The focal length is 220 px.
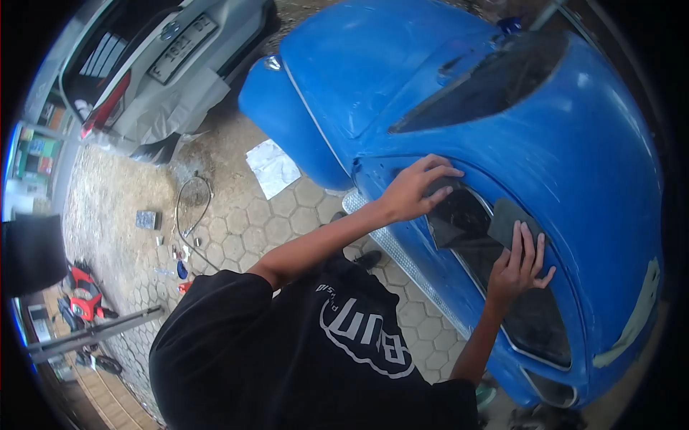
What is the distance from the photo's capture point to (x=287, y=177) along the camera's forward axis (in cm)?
150.2

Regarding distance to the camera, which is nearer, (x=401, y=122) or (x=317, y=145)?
(x=401, y=122)

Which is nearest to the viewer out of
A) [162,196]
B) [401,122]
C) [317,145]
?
[401,122]

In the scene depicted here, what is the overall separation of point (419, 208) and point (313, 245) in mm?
178

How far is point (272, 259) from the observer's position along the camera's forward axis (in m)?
0.349

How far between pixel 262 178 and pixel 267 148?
23.9 centimetres

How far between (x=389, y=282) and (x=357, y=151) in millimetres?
1050

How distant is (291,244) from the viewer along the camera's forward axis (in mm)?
355

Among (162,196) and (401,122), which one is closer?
(401,122)

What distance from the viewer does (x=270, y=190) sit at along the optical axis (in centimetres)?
152.4

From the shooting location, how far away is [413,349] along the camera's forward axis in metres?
1.433

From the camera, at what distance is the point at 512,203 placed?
268 mm

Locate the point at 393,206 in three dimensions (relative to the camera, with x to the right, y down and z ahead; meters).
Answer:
(0.079, -0.026, 0.333)

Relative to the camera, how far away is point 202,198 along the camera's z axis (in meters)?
1.592

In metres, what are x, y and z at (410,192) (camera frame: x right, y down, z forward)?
(0.102, -0.046, 0.319)

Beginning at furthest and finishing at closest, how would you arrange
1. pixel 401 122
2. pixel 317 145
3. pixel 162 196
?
pixel 162 196, pixel 317 145, pixel 401 122

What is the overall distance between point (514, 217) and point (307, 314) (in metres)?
0.335

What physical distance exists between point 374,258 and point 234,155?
1.325 metres

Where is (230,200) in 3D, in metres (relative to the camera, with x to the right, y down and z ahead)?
(-0.860, -0.182, 1.537)

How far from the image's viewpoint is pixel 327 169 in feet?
3.227

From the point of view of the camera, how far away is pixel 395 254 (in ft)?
4.043

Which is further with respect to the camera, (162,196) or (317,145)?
(162,196)

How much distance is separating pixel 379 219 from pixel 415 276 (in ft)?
3.348
